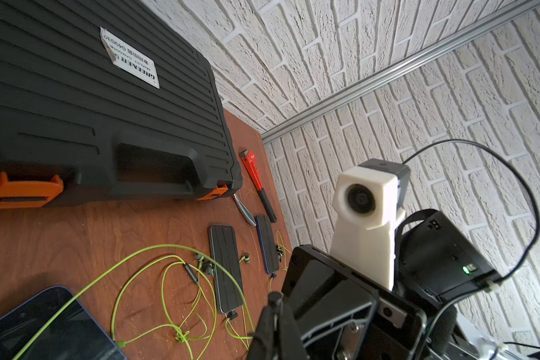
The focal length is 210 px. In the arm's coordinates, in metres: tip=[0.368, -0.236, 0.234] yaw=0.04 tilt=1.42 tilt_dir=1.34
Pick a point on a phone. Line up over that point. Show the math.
Phone: at (73, 348)
Going straight down, the gripper lands at: (51, 359)
Gap right in the image ~ 0.010 m
Gap up in the image ~ 0.008 m
Image right, in the arm's axes = (cos(yaw), sin(yaw)) = (cos(0.04), sin(0.04)) = (0.999, 0.040)
Image up, in the arm's axes = (-sin(yaw), cos(yaw)) = (-0.040, 0.999)
Move = gap right * image right + gap up * image up = 0.010 * (0.999, 0.040) + 0.008 * (-0.040, 0.999) = (0.010, 0.008) m
New position = tip + move = (0.368, -0.236) + (0.010, 0.008) = (0.378, -0.228) m
Distance to move = sqrt(0.010**2 + 0.008**2) = 0.013 m
Lined up to begin with (within 0.02 m)? 0.013 < 0.02, so yes
